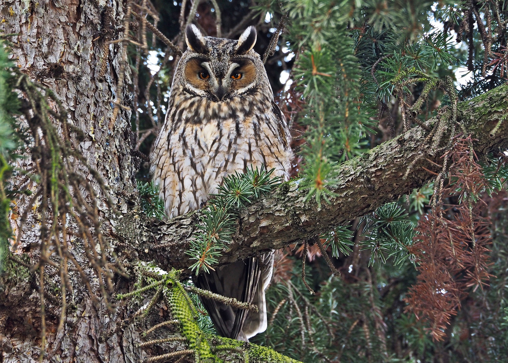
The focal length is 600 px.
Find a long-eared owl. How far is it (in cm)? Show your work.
Pixel: (217, 149)
Edge pixels: (212, 37), (233, 337)
Apparent span = sqrt((233 - 212)^2 + (337 - 37)^2) = 301 px
Actual span ≈ 34.5 cm
Distance from the camera = focal length * actual span / apparent span = 600 * 34.5 / 301 = 68.8 cm
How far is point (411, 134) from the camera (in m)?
0.496
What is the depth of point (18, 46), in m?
0.531
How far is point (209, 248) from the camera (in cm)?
52.1
